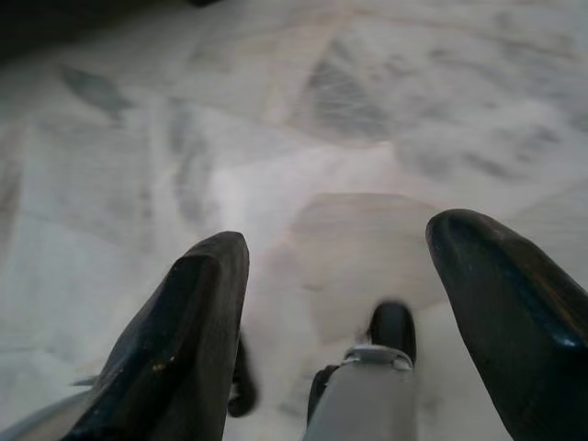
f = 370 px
depth of the surface at (325, 257) - 0.646 meters
camera range to the surface at (210, 267) - 0.071 meters
the surface at (340, 28) distance from lens - 0.740 meters
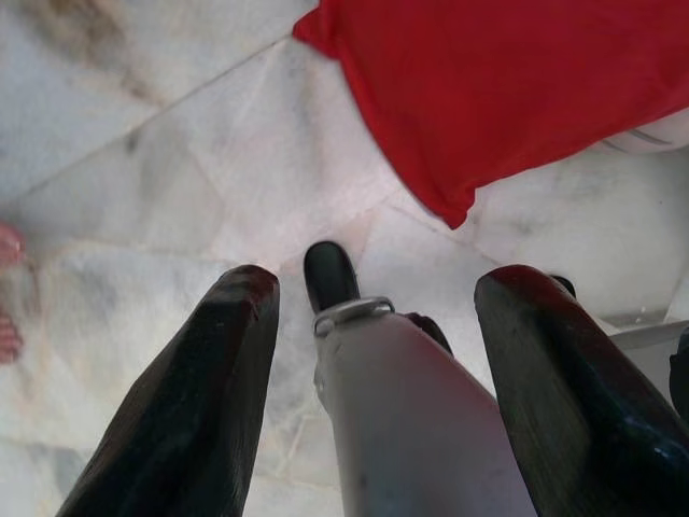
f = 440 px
depth of the surface at (292, 190) - 0.619 meters
camera range to the surface at (17, 324) - 0.621 meters
the surface at (602, 240) distance from lens - 0.631 meters
